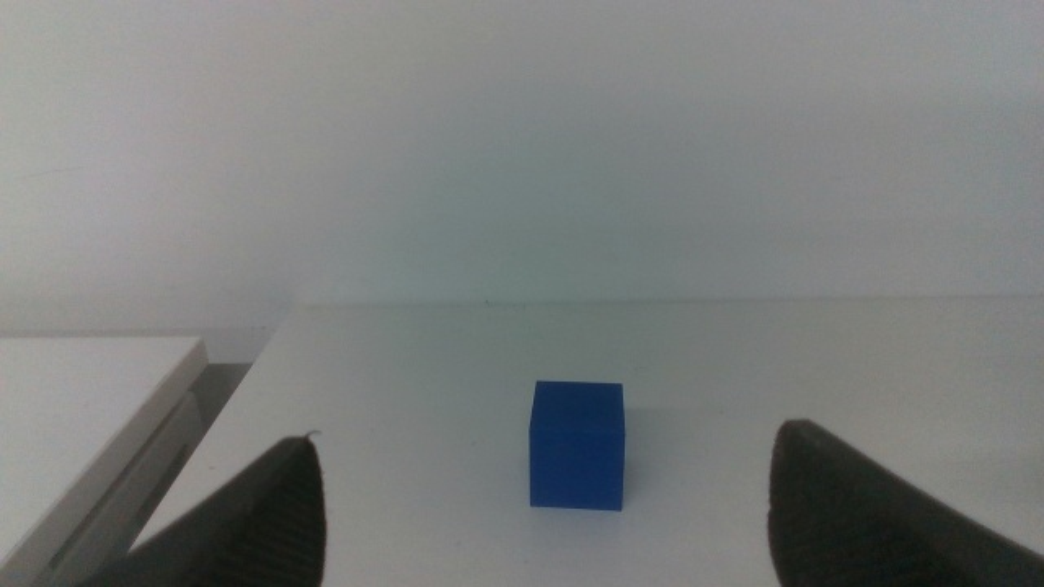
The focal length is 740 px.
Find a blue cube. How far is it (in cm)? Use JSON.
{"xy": [578, 444], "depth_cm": 38.4}
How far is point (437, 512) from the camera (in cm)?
40.6
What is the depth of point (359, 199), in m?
0.61
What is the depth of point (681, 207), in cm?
61.1
